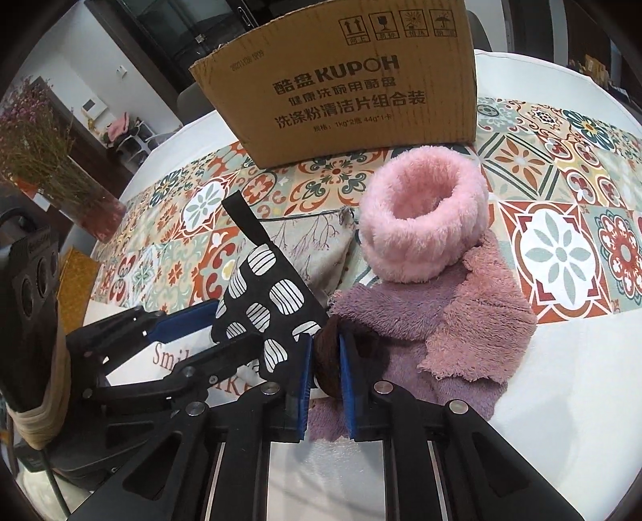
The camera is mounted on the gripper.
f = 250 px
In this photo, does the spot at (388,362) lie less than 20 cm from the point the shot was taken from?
yep
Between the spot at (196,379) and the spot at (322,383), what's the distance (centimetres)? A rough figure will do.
6
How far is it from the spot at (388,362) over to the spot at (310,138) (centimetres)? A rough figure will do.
21
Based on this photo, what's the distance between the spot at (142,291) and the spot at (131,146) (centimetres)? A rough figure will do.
188
